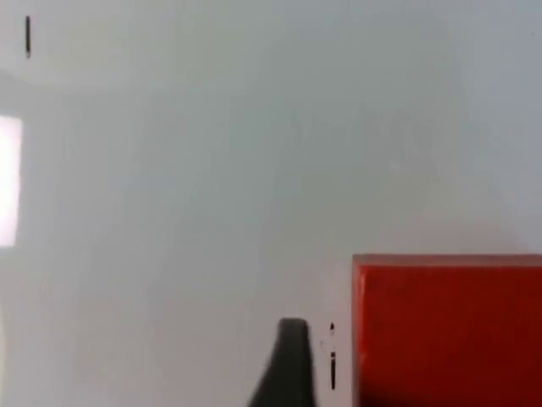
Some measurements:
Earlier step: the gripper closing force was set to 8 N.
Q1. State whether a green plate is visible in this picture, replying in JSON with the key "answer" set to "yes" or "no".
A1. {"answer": "no"}

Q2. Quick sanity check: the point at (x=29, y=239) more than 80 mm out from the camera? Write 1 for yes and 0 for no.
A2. 1

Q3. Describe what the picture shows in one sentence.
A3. A red, boxy object sits at the lower right on a pale grey surface with a few small black marks, and a blurry dark shape pokes in from the bottom edge.

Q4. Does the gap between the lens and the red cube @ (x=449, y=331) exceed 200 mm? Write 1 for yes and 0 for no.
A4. 0

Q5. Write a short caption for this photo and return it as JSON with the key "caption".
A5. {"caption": "A red block-like object on a pale, shiny surface"}

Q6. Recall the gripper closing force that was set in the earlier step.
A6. 8 N

